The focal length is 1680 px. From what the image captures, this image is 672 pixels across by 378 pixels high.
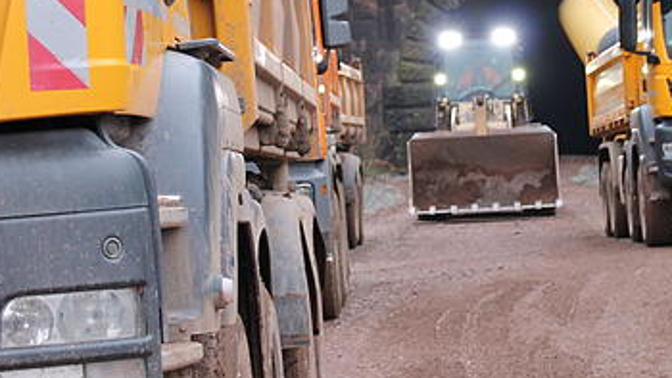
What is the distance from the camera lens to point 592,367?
10.1 m

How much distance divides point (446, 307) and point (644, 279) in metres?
2.41

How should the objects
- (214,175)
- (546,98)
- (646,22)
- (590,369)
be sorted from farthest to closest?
(546,98) > (646,22) > (590,369) > (214,175)

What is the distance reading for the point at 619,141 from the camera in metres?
22.1

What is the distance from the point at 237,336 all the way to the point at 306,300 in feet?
6.33

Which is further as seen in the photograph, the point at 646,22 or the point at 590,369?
the point at 646,22

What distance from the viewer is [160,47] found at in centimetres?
447

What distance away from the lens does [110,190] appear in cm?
379

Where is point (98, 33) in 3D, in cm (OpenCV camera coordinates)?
(-55, -36, 392)

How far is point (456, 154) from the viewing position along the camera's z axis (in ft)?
84.4

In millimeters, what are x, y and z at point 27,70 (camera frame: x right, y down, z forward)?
(-706, -273, 3876)

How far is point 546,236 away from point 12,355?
62.1 feet

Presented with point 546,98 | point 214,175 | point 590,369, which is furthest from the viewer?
point 546,98

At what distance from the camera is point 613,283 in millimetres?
15290

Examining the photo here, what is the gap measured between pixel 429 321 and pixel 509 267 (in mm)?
4430

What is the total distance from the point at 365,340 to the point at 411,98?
2331 cm

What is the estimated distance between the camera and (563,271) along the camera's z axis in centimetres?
1676

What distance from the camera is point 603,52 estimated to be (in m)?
23.7

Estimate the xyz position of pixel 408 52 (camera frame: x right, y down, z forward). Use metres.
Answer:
(1.51, -2.87, 35.30)

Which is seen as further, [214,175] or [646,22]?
[646,22]

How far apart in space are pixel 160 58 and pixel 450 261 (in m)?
14.6

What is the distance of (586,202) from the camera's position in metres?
30.1

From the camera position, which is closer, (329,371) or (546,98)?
(329,371)
